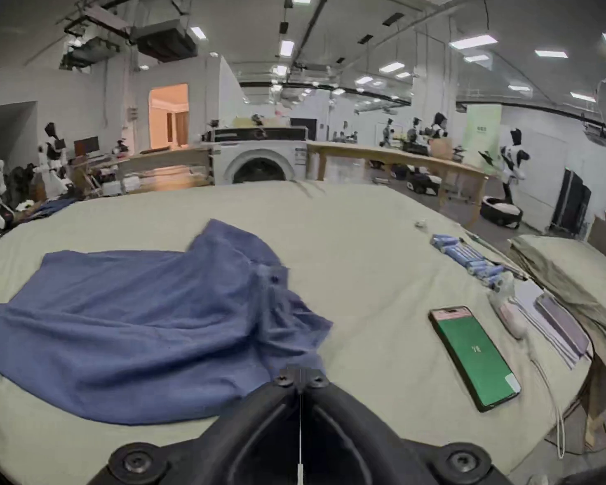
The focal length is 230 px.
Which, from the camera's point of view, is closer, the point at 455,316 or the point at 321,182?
the point at 455,316

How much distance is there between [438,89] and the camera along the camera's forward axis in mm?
4790

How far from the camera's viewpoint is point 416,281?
1.223ft

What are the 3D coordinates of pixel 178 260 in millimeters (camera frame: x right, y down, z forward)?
(-202, 26, 345)

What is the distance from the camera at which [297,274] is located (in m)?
0.374

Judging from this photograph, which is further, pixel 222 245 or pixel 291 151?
pixel 291 151

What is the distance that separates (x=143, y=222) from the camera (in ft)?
1.848

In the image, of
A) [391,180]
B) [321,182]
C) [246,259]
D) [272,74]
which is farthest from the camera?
[272,74]

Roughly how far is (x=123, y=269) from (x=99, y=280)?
0.048m

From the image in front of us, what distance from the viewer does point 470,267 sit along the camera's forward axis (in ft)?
1.364

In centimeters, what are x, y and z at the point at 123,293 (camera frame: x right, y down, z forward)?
(-26.5, 7.0, 27.3)

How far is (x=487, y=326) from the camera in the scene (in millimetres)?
265

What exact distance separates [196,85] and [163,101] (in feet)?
3.417

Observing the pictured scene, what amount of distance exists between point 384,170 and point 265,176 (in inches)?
210.31

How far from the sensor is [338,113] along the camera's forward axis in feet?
23.233

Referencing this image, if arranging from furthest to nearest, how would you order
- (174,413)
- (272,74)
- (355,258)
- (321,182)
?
1. (272,74)
2. (321,182)
3. (355,258)
4. (174,413)

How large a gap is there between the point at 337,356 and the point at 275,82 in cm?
864.8

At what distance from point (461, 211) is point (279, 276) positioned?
146.79 inches

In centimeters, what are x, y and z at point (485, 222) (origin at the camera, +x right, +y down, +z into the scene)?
(271.7, -36.7, 283.0)

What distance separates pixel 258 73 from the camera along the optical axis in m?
6.548

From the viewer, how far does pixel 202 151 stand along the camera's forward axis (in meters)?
1.408

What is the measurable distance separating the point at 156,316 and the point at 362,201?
717 millimetres

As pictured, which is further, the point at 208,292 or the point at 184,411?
the point at 208,292
